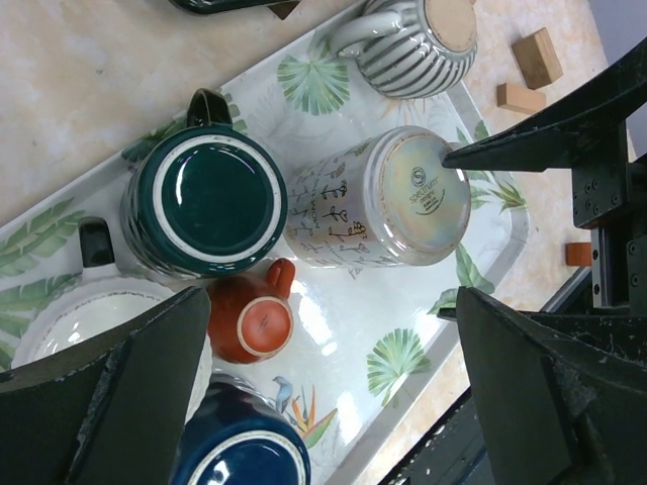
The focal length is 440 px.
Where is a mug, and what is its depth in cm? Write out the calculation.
Location: (202, 202)
Opposite edges: (149, 154), (269, 248)
Size in the image = √((269 − 149)² + (248 − 154)²) = 152 px
Physical size ≈ 7.9 cm
Distance = focal length × physical size / size in the image = 440 × 7.9 / 152 = 22.9 cm
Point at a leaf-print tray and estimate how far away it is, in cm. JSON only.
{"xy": [346, 379], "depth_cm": 36.8}
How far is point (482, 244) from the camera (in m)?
0.466
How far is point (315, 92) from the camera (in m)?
0.367
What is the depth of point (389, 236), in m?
0.251
